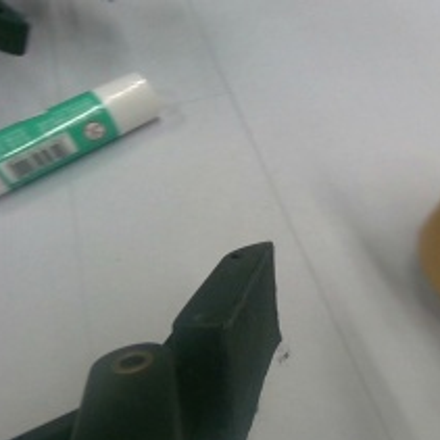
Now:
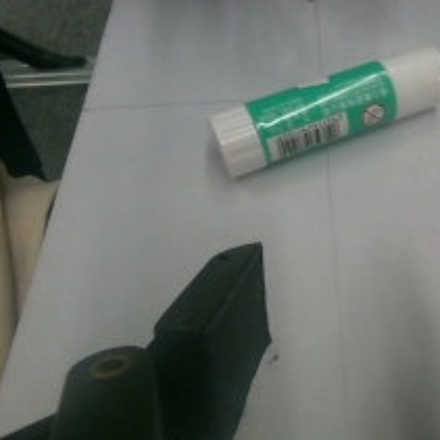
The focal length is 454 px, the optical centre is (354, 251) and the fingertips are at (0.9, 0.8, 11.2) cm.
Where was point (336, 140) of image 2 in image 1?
[74, 157]
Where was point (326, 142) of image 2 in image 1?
[62, 160]
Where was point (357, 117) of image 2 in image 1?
[79, 135]
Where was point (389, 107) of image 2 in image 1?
[107, 123]
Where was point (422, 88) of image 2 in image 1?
[133, 104]
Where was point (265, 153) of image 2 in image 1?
[0, 177]
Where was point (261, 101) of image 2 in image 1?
out of view
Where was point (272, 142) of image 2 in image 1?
[3, 167]
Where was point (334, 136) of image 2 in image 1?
[66, 153]
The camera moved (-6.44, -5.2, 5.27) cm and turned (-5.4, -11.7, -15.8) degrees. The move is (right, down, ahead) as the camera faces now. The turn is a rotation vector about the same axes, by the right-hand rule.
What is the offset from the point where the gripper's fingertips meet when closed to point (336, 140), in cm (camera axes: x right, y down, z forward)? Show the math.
Match in image 1: (74, 157)
Lens distortion: small
Corrected for the turn = (74, 157) rotated by (5.4, 11.7, 15.8) degrees = (220, 66)
Parallax in x = 220 − 336 = -116 px
Pixels from centre = 220 − 354 = -134 px
Depth = (focal length × move right − pixels from centre × move ahead) ÷ parallax = (454 × (-6.44) − (-134) × 5.27) ÷ (-116) = (-2923.76 − (-706.18)) ÷ (-116) = -2217.58 ÷ (-116) = 19.1 cm
Right of the camera = (x − centre x) × depth ÷ focal length = (336 − 354) × 19.1 ÷ 454 = -0.8 cm
Down from the camera = (y − centre y) × depth ÷ focal length = (140 − 251) × 19.1 ÷ 454 = -4.7 cm
Offset = (right, down, depth) − fingertips = (-0.8, -4.7, 19.1) − (0.9, 0.8, 11.2) = (-1.7, -5.5, 7.9) cm
Between the fingers? no
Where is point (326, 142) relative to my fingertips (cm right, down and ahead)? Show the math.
Match in image 1: (62, 160)
Lens distortion: small
Corrected for the turn = (62, 160) rotated by (5.4, 11.7, 15.8) degrees = (210, 66)
Parallax in x = 210 − 326 = -116 px
Pixels from centre = 210 − 354 = -144 px
Depth = (focal length × move right − pixels from centre × move ahead) ÷ parallax = (454 × (-6.44) − (-144) × 5.27) ÷ (-116) = (-2923.76 − (-758.88)) ÷ (-116) = -2164.88 ÷ (-116) = 18.7 cm
Right of the camera = (x − centre x) × depth ÷ focal length = (326 − 354) × 18.7 ÷ 454 = -1.2 cm
Down from the camera = (y − centre y) × depth ÷ focal length = (142 − 251) × 18.7 ÷ 454 = -4.5 cm
Offset = (right, down, depth) − fingertips = (-1.2, -4.5, 18.7) − (0.9, 0.8, 11.2) = (-2.1, -5.3, 7.5) cm
Between the fingers? no
